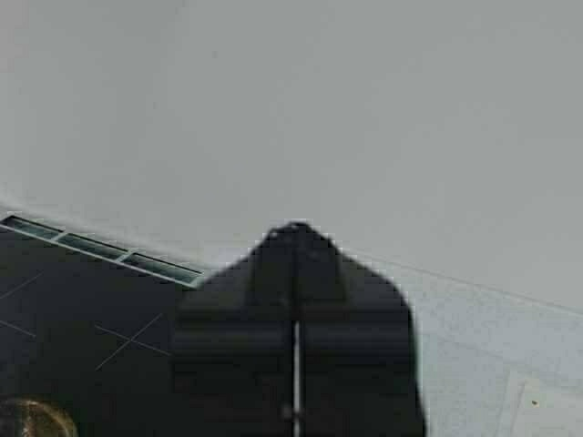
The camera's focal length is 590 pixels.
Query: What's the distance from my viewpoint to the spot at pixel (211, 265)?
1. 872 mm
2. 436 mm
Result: 1
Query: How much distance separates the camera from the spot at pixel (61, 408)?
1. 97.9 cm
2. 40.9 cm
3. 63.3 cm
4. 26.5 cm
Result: 3
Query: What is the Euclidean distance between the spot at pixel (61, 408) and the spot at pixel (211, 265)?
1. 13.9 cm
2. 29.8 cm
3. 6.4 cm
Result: 2
